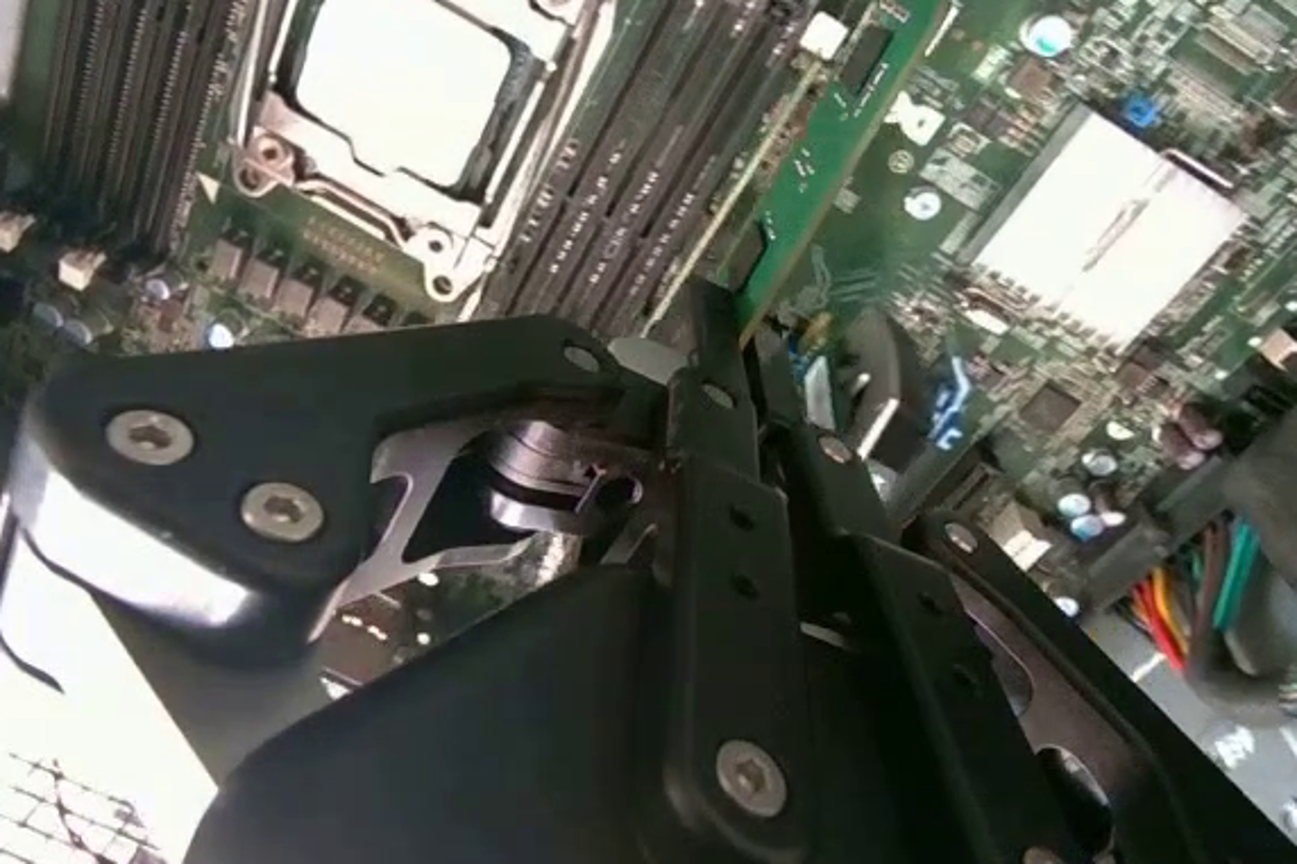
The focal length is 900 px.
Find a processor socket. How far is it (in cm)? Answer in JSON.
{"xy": [427, 41], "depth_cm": 20.4}
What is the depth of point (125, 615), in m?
0.071
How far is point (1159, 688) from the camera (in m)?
0.232
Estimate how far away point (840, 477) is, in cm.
12.5
